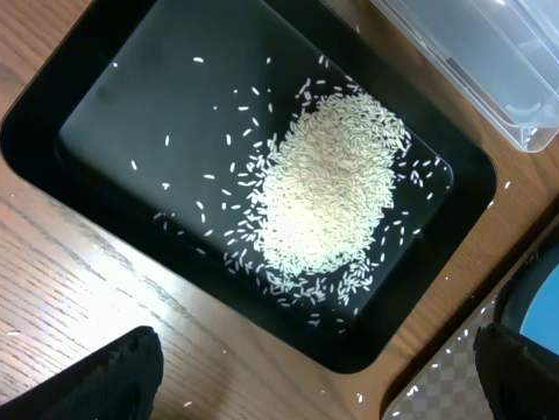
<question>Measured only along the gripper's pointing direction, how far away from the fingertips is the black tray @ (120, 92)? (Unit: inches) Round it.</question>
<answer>Roughly 7 in.</answer>
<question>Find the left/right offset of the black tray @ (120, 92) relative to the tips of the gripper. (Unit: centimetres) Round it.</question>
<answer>13 cm to the left.</answer>
